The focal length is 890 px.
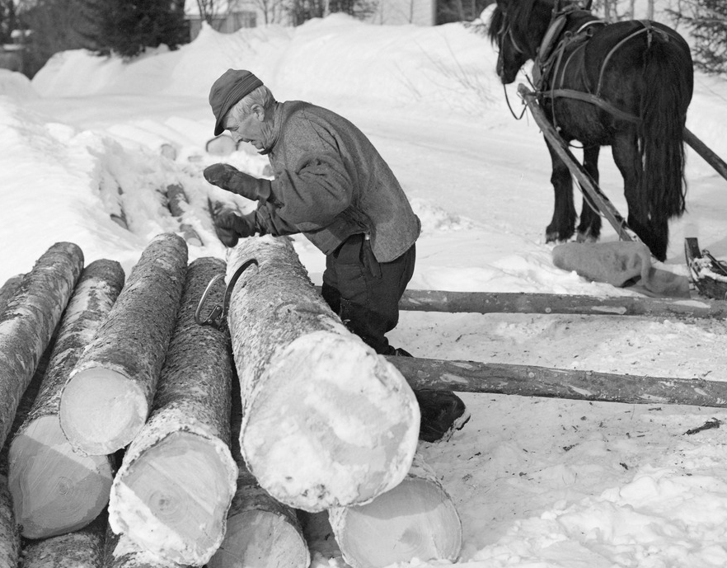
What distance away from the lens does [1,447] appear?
10.4 ft

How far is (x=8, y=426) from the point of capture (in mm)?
3222

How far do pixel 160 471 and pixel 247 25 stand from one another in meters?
36.0

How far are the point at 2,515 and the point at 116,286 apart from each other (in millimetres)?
2150

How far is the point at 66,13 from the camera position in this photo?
4943 centimetres

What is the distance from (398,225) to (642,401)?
120 cm

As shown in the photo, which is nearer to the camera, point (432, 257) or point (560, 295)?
point (560, 295)

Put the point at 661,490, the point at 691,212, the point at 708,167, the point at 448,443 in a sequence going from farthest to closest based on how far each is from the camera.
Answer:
the point at 708,167
the point at 691,212
the point at 448,443
the point at 661,490

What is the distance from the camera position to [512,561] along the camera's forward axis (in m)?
2.90

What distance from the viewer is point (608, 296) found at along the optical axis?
5.11 m

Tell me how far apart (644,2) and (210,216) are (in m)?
16.0

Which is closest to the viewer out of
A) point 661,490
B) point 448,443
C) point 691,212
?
point 661,490

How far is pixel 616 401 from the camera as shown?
3.67 m

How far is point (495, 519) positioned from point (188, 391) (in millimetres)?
1214

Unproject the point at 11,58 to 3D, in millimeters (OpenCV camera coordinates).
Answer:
(-20491, -13166, 51175)

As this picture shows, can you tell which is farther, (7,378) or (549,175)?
(549,175)

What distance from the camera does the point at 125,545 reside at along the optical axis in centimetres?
287

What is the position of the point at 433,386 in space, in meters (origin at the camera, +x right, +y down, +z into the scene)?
(0.28, 0.41, 3.60)

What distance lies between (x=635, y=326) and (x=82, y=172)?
17.5 feet

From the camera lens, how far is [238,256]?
4062mm

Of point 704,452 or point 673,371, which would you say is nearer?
point 704,452

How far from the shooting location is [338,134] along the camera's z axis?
348cm

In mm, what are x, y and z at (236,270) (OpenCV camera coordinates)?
(-541, -56, 3753)
